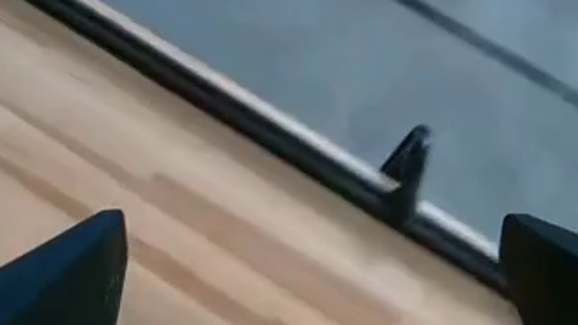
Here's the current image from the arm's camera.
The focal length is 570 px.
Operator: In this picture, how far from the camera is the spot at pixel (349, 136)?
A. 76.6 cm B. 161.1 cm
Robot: B. 161.1 cm
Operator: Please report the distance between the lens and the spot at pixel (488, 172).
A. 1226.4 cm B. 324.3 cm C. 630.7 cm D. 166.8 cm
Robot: D. 166.8 cm
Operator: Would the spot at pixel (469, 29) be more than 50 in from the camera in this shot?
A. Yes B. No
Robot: A. Yes
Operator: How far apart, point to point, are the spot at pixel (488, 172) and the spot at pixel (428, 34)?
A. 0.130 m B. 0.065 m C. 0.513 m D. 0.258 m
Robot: C. 0.513 m
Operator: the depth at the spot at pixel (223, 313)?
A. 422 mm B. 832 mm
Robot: A. 422 mm
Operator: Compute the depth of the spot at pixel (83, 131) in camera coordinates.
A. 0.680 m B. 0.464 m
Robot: B. 0.464 m
